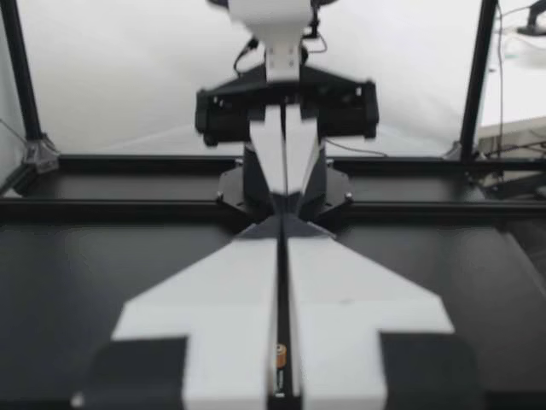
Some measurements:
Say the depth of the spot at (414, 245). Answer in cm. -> ~70 cm.
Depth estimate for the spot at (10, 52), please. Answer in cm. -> ~85 cm.
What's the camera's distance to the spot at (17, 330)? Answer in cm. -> ~56 cm.
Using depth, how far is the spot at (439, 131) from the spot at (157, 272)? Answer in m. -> ~0.56 m.
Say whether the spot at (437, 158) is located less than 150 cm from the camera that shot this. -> Yes.
